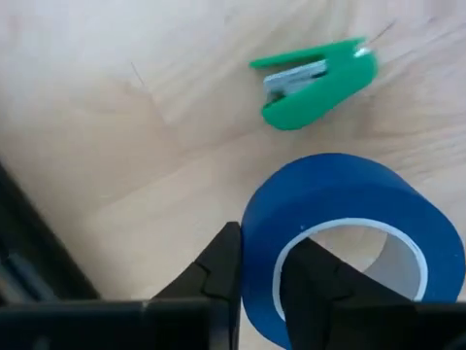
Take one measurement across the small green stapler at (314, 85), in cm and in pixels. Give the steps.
Physical span ~ 3.5 cm
Edges: (268, 96), (376, 72)
Span in pixels = sqrt((376 - 268)**2 + (96 - 72)**2) = 111 px
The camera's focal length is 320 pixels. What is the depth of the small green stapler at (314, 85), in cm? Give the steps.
Depth = focal length * physical span / span in pixels = 320 * 3.5 / 111 = 10.1 cm
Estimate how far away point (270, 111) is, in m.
0.110
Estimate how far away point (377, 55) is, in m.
0.111
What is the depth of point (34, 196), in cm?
15.7
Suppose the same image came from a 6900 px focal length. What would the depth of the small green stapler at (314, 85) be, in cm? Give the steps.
Depth = focal length * physical span / span in pixels = 6900 * 3.5 / 111 = 217.6 cm
